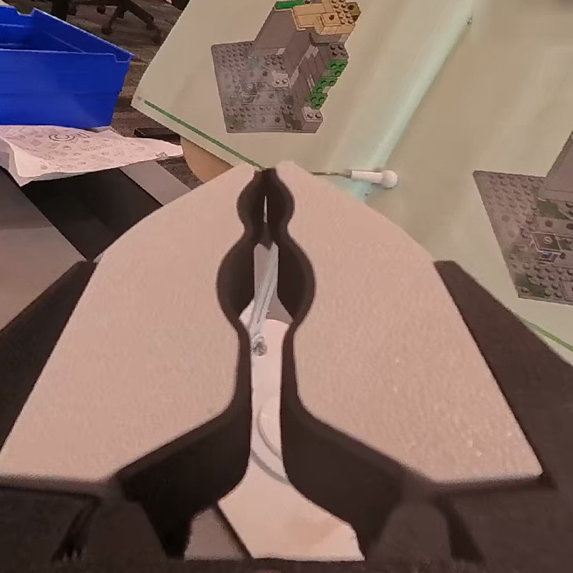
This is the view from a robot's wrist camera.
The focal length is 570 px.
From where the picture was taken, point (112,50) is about 27.6 inches away.
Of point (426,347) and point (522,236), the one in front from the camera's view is point (426,347).
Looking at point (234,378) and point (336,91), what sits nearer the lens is point (234,378).
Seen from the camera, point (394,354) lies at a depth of 3.2 inches.
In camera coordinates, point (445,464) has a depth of 2.7 inches.
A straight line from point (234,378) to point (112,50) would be 29.0 inches long.
